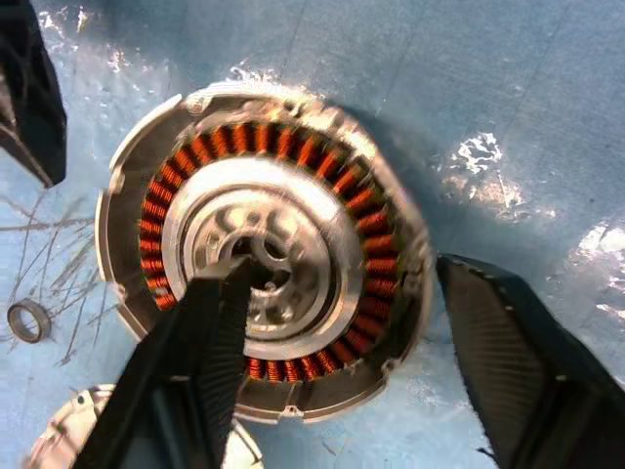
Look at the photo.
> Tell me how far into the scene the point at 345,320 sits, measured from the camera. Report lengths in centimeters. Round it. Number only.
10
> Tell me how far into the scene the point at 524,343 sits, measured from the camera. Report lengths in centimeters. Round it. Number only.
7
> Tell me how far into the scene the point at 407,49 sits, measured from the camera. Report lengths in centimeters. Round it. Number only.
10
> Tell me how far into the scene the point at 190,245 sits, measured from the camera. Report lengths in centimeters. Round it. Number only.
11
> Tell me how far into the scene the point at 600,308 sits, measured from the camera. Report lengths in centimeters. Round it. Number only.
11
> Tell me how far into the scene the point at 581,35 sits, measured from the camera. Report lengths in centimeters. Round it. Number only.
9
